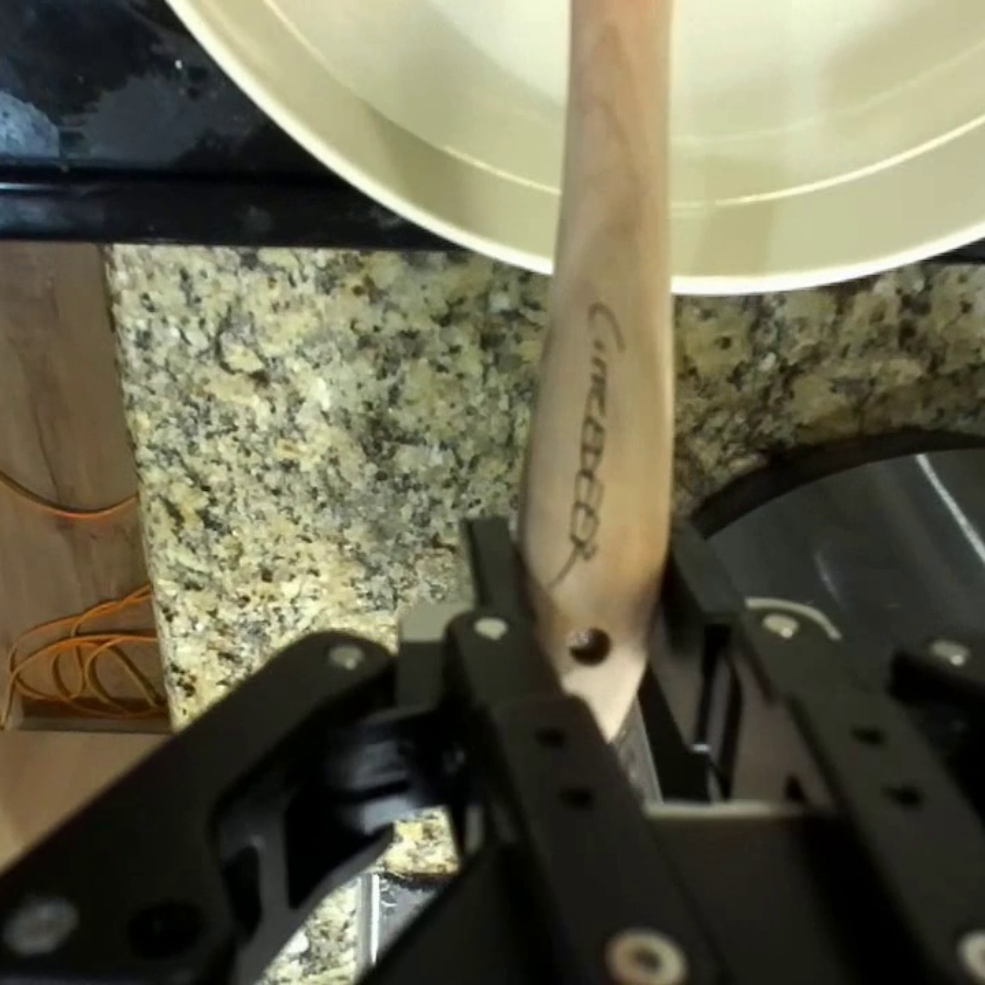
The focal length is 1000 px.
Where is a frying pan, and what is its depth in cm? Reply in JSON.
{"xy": [894, 121], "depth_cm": 25.2}
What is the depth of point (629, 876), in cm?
7.7
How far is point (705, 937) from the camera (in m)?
0.071
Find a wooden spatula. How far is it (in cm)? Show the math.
Location: (595, 508)
Edge pixels: (542, 362), (672, 369)
Size in pixels = sqrt((672 - 542)^2 + (369 - 362)^2) = 130 px
Real size ≈ 2.0 cm
Distance from the camera = focal length * real size / size in pixels = 1000 * 2.0 / 130 = 15.4 cm
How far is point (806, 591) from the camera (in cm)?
33.3
